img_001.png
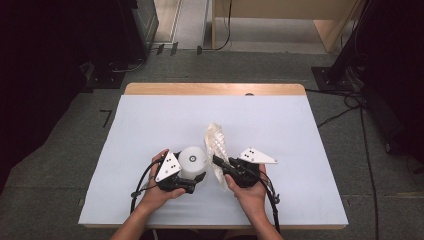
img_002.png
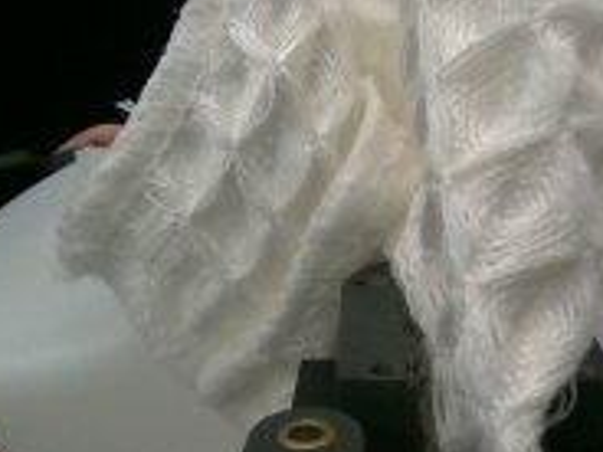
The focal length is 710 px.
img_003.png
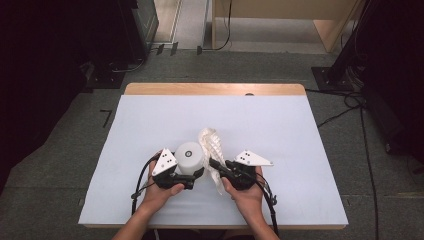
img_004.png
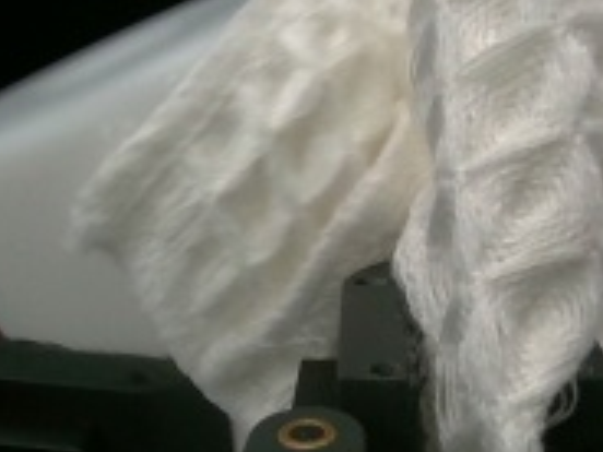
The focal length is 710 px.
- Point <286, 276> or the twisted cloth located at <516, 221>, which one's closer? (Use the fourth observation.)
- The twisted cloth located at <516, 221>.
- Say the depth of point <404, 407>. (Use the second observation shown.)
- 0.076 m.
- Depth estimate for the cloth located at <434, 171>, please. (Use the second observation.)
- 0.080 m.
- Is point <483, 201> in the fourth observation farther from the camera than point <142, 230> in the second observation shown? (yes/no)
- No.
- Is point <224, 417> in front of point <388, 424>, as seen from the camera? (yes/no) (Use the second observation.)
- No.
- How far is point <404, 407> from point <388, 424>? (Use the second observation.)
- 0.003 m.
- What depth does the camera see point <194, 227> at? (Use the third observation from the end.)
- 0.100 m.
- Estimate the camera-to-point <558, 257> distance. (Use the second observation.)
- 0.073 m.
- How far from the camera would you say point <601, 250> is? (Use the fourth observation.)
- 0.076 m.
